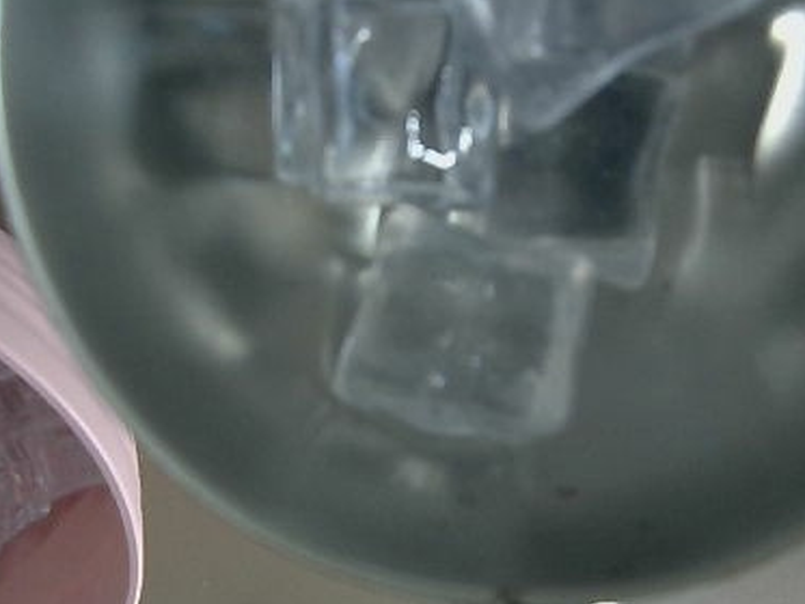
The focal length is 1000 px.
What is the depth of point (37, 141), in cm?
15.0
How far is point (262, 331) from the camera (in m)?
0.140
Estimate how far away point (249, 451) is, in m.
0.127
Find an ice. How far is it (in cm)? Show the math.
Location: (462, 337)
Edge pixels: (362, 304), (572, 362)
Size in pixels = √((572 − 362)² + (362 − 304)²) = 218 px
True size ≈ 2.9 cm
Depth = focal length × true size ÷ size in pixels = 1000 × 2.9 ÷ 218 = 13.3 cm
